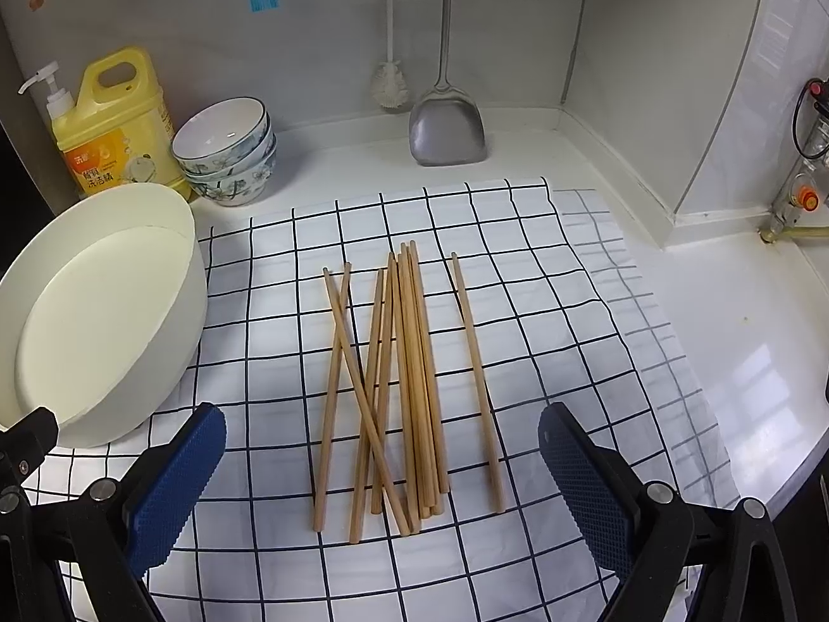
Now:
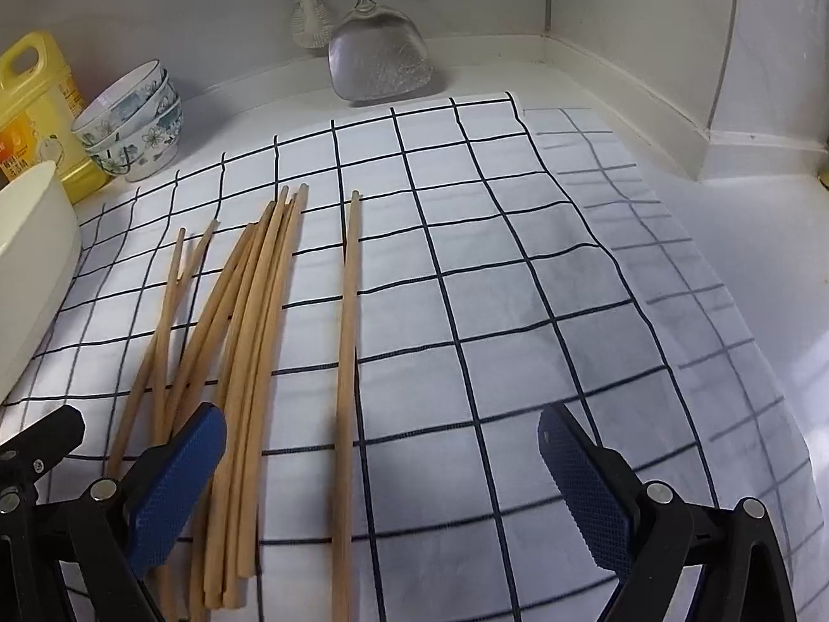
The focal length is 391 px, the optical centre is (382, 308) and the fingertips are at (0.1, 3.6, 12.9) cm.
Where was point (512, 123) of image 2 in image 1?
[547, 205]
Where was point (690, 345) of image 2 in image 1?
[647, 360]
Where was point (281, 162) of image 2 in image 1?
[389, 219]
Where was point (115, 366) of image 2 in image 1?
[296, 377]
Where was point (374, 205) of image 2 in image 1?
[466, 264]
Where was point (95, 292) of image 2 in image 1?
[243, 313]
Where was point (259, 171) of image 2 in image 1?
[372, 223]
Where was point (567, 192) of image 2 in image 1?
[581, 261]
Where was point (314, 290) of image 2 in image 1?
[443, 324]
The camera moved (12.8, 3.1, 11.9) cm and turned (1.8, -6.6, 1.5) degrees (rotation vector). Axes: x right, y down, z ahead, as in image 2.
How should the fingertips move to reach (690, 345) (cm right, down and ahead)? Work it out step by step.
Match in image 1: (647, 360)
Lens distortion: too large to triangulate
Estimated depth ~ 14.8 cm
Right of the camera ~ 15.3 cm
Down from the camera ~ 1.8 cm
Offset = (right, down, depth) - fingertips = (15.3, 1.8, 14.8) - (0.1, 3.6, 12.9) = (15.2, -1.8, 1.9) cm
Would the fingertips close on that exact spot? no
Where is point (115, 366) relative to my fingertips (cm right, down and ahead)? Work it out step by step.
Match in image 1: (296, 377)
Lens distortion: too large to triangulate
Estimated depth ~ 19.3 cm
Right of the camera ~ -16.1 cm
Down from the camera ~ 3.4 cm
Offset = (right, down, depth) - fingertips = (-16.1, 3.4, 19.3) - (0.1, 3.6, 12.9) = (-16.2, -0.2, 6.4) cm
Would the fingertips close on that exact spot? no
